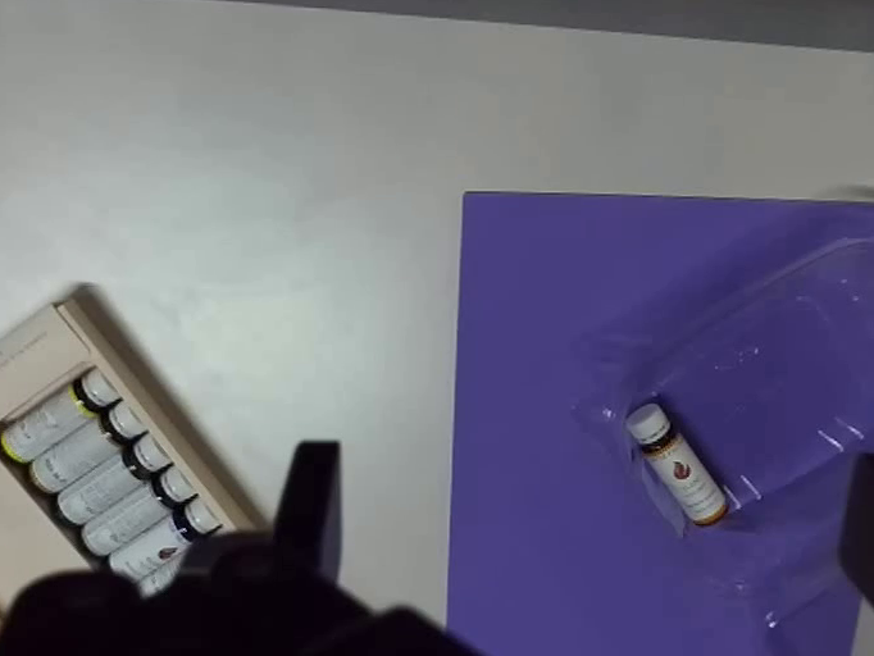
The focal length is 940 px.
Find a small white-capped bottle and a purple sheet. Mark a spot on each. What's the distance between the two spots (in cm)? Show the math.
Small white-capped bottle: pixel (117, 427), depth ≈ 54.2 cm
Purple sheet: pixel (590, 600), depth ≈ 59.4 cm
Offset in the image plane ≈ 30.3 cm
Depth offset = 59.4 − 54.2 = 5.2 cm
Straight-line distance = √(offset in the image plane² + depth offset²) = √(30.3² + 5.2²) = 30.7 cm
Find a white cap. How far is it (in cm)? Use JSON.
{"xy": [647, 420], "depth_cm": 52.3}
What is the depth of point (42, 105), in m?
0.506
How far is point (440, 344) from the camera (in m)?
0.544
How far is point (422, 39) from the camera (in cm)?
49.4
